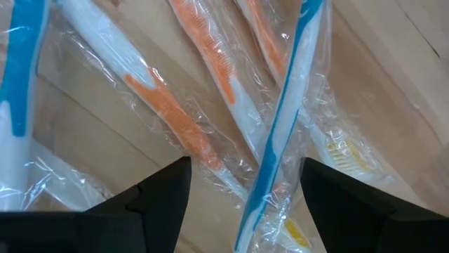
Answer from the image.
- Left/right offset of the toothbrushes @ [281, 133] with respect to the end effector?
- Right: 15 millimetres.
